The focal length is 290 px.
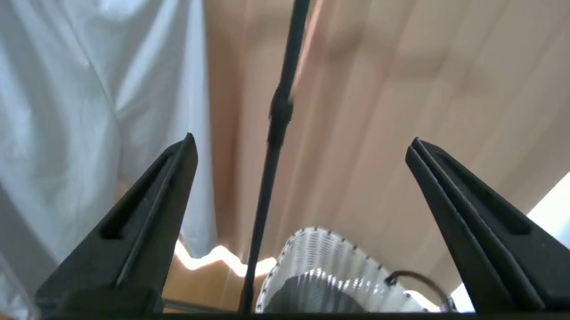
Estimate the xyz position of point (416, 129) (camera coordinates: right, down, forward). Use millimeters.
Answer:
(330, -76, 710)

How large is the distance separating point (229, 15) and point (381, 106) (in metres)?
0.409

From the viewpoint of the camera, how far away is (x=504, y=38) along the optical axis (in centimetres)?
55.2

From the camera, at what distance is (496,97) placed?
618 mm

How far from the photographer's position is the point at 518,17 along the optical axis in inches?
20.78

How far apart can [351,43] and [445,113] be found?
274mm

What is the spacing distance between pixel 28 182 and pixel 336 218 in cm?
77.8

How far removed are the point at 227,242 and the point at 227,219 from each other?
127 millimetres

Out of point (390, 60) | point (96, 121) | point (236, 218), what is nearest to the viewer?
point (96, 121)

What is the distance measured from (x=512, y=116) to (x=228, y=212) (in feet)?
2.798

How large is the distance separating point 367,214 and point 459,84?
1.504 ft

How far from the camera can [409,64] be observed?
2.051ft

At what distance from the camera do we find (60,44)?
393 millimetres

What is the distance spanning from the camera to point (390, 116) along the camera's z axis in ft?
2.326

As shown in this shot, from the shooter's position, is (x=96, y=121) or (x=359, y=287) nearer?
(x=96, y=121)

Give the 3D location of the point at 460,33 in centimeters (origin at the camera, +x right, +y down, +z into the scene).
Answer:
(34.9, -25.0, 56.4)

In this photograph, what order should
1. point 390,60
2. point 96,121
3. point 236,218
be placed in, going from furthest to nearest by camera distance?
point 236,218, point 390,60, point 96,121

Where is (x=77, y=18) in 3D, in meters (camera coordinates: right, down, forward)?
(-0.279, -0.193, 0.389)

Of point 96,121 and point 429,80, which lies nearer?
point 96,121

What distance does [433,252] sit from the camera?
0.943 meters

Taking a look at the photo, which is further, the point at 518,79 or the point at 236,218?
the point at 236,218

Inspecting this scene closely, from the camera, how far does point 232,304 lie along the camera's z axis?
0.979 meters

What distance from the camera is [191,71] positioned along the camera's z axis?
1.805 feet
